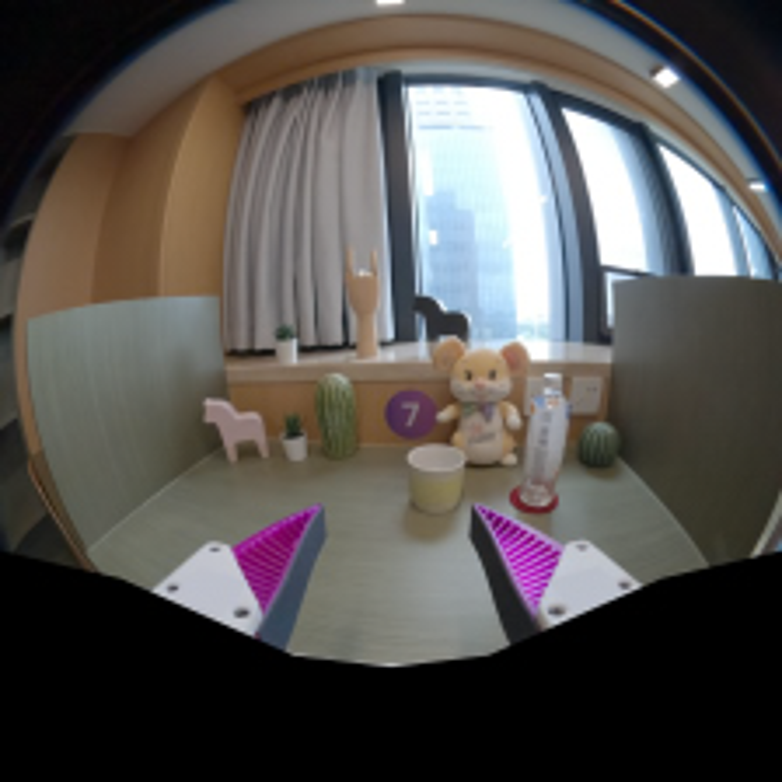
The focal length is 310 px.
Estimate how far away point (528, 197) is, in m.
1.07
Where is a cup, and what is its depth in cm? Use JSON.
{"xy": [431, 493], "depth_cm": 44.3}
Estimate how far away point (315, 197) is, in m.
0.88
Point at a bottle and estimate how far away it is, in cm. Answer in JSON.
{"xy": [546, 434], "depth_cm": 40.4}
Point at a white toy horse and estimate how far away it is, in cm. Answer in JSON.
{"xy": [235, 427], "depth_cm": 63.2}
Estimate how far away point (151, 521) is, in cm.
38.1
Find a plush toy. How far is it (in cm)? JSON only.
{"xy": [483, 382], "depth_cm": 54.4}
